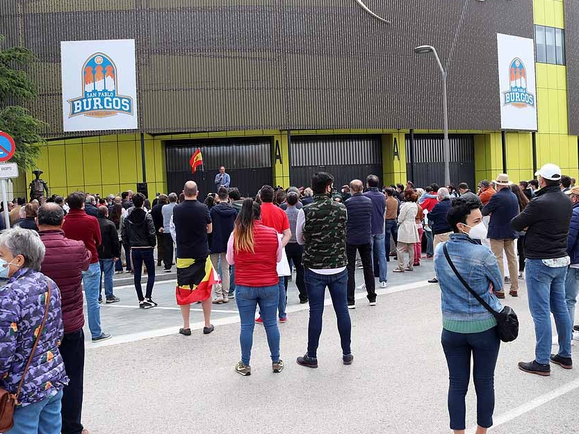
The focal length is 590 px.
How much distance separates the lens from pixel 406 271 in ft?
45.9

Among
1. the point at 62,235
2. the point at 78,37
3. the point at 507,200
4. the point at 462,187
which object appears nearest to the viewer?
the point at 62,235

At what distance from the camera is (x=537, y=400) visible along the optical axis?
5484 millimetres

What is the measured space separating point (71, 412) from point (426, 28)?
2836 cm

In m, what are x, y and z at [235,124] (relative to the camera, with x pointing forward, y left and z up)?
(26.98, 2.45, 4.22)

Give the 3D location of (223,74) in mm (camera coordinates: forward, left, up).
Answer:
(26687, 2989, 6446)

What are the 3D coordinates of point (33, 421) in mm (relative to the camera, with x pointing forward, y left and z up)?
(3656, 1580, -1266)

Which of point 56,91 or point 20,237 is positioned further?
point 56,91

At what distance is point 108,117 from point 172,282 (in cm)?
1372

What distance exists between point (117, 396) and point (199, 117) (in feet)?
71.1

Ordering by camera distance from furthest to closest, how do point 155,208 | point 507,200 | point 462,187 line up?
point 155,208
point 462,187
point 507,200

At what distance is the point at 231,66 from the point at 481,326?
948 inches

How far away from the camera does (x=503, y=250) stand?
10.7 m

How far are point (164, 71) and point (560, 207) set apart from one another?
22550 mm

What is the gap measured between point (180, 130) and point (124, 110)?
102 inches

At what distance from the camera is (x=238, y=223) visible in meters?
6.50

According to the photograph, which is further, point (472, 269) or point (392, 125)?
point (392, 125)

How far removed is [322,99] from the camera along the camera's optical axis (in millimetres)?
27648

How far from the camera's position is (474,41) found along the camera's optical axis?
3085 cm

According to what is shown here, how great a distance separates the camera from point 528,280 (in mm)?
6418

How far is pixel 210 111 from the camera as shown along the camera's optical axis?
26.7 meters

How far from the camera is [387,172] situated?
3125 centimetres

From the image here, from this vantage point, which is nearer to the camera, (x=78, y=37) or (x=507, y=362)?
(x=507, y=362)
